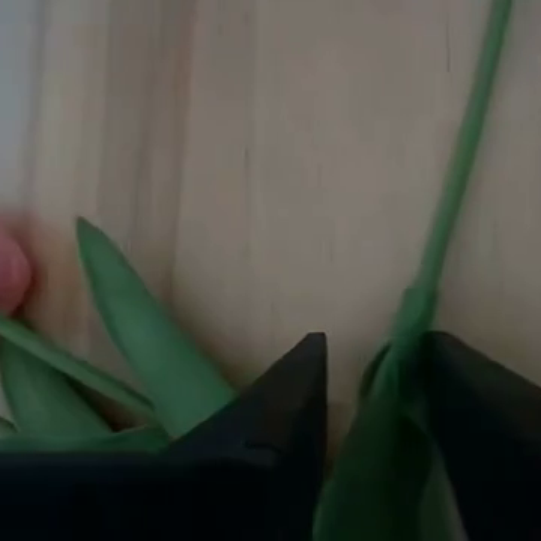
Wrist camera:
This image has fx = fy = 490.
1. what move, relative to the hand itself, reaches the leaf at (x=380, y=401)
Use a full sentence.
The displacement from the fingertips to the leaf at (x=380, y=401) in the end-effector frame is 0.1 centimeters to the left, 0.5 centimeters down and 0.8 centimeters back.
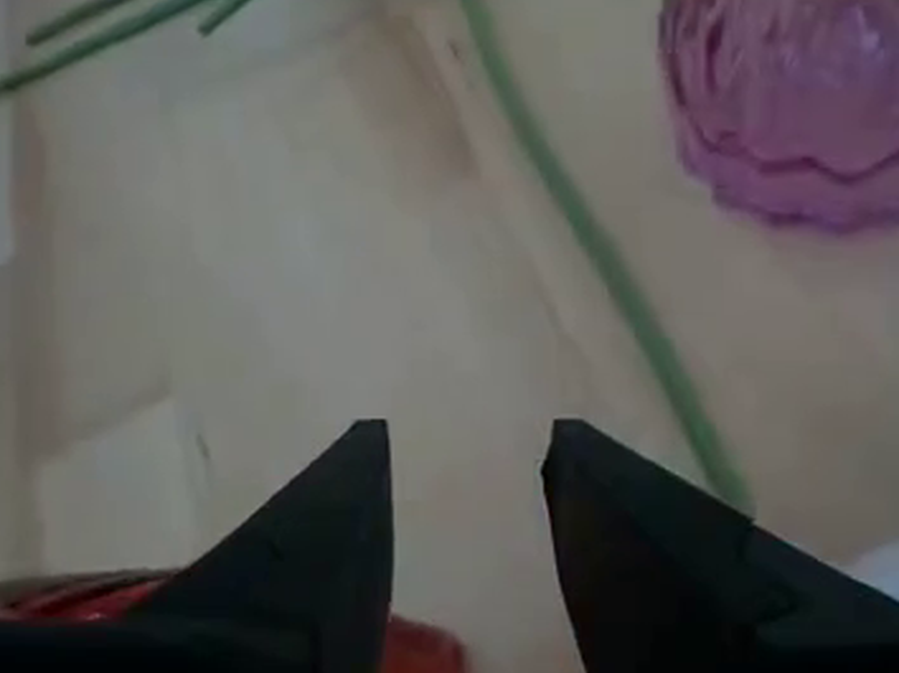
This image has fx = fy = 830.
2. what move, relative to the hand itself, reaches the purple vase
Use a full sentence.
The displacement from the fingertips to the purple vase in the end-effector frame is 6.5 centimeters to the right, 5.2 centimeters up and 4.6 centimeters forward.
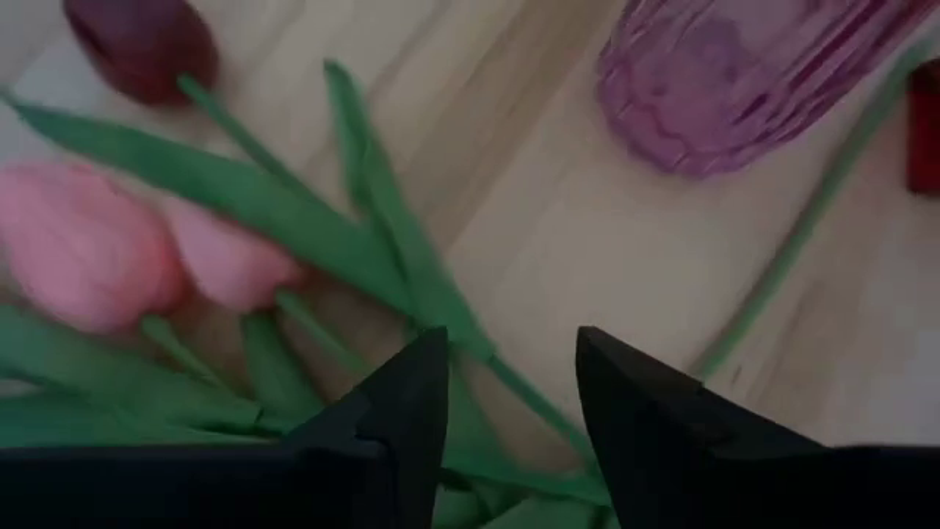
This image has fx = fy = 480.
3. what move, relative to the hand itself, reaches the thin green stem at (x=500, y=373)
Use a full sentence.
The displacement from the fingertips to the thin green stem at (x=500, y=373) in the end-effector frame is 0.2 centimeters to the left, 2.6 centimeters down and 3.1 centimeters forward.
